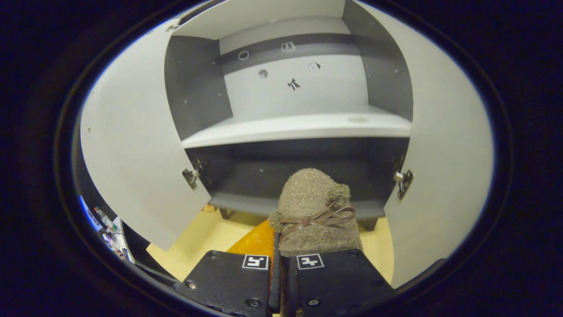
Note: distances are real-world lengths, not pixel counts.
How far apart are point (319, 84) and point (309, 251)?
469 millimetres

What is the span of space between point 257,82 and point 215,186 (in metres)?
0.419

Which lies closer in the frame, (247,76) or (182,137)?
(182,137)

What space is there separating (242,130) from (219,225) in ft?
1.246

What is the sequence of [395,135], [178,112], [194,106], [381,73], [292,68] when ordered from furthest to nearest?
[292,68]
[194,106]
[178,112]
[381,73]
[395,135]

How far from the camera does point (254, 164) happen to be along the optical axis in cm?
49.9

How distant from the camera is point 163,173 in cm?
22.5

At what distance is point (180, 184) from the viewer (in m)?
0.270

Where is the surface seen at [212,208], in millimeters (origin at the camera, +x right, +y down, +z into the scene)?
(-265, 197, 458)

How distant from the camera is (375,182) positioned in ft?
0.995

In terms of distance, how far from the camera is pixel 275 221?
4.40 inches

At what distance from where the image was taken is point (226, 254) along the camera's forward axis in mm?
64

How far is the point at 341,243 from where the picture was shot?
0.081 meters

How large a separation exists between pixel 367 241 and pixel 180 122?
24.06 inches

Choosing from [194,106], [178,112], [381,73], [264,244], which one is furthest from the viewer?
[194,106]

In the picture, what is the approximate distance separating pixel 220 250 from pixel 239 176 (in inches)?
11.08

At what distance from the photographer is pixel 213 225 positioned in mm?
403

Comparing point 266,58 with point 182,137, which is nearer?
point 182,137

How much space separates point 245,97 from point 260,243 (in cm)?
50.5

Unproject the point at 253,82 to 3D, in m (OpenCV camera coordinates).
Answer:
(-0.101, -0.314, 0.412)

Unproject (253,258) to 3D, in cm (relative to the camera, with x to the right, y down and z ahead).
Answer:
(-1.7, 6.4, 6.3)

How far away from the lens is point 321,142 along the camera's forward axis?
1.470 ft

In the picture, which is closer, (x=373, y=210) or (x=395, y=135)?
(x=395, y=135)
